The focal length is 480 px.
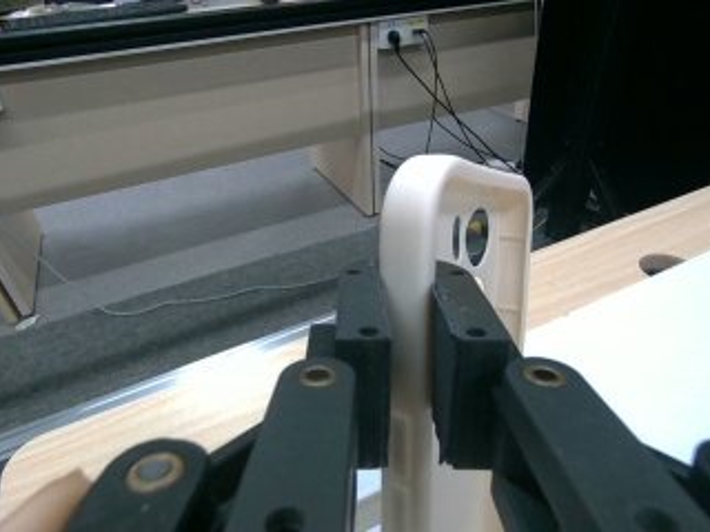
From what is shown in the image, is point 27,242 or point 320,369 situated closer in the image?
point 320,369

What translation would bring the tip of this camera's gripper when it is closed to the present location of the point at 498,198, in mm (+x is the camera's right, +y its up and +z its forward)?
(40, 32, 59)

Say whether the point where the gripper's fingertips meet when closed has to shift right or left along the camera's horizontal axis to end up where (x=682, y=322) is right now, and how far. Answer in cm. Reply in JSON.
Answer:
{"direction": "right", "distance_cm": 23.5}

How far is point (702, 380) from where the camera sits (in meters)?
0.31

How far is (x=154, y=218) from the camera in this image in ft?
6.61

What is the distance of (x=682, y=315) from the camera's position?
0.36m

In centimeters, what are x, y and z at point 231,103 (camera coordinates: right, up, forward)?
(-37.6, 49.8, 147.2)

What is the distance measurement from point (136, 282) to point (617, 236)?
1.55 meters

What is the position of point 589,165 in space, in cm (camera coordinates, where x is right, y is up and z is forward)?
(69.0, 29.7, 140.4)

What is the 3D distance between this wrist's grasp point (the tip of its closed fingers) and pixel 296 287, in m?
1.47

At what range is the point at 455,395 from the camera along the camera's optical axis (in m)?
0.08

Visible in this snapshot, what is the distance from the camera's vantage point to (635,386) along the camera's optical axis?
31.2 centimetres

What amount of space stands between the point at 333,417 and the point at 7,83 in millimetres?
1514

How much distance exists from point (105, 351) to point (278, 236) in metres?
0.72

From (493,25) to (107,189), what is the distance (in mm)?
1361

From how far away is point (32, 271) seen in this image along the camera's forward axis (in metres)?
1.68

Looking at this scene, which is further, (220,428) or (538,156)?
(538,156)

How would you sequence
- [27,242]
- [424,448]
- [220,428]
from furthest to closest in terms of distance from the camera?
[27,242] → [220,428] → [424,448]

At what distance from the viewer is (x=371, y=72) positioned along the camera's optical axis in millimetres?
1554

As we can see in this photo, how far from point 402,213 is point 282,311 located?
1409 millimetres

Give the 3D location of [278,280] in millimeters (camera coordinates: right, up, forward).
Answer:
(-253, -48, 1604)

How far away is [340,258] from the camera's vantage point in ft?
5.52

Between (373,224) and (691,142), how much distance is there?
3.382 ft

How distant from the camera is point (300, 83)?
59.67 inches

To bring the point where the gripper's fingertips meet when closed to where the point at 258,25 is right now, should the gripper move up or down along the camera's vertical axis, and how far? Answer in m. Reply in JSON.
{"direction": "up", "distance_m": 0.487}

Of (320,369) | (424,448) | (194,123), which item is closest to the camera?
(320,369)

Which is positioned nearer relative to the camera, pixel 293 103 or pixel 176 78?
pixel 176 78
